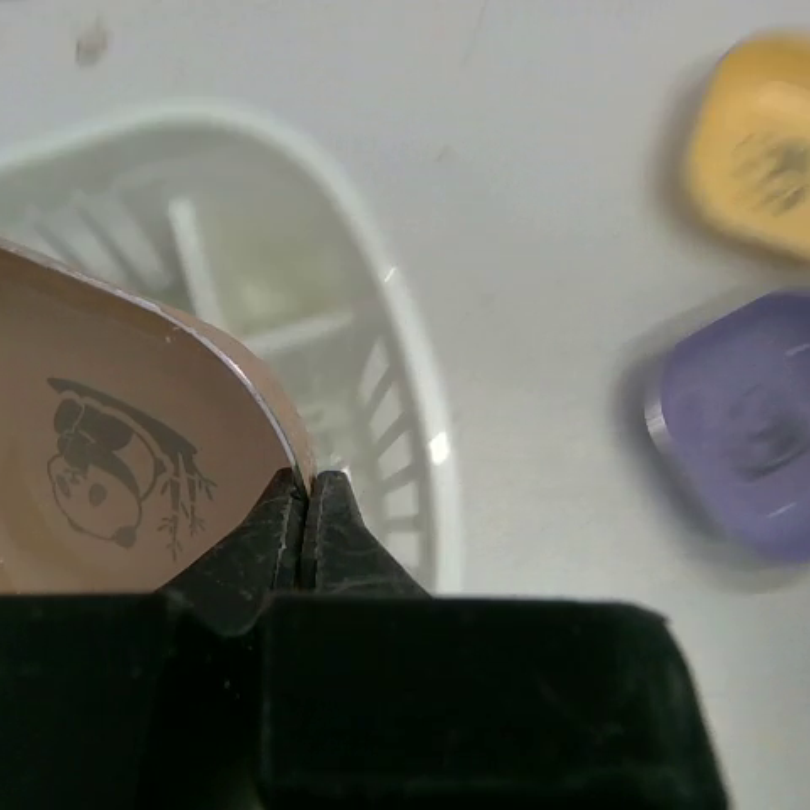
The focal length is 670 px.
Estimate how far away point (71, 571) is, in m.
0.176
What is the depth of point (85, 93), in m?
0.476
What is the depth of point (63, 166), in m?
0.291
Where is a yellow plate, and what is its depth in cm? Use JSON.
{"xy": [787, 169], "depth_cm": 44.8}
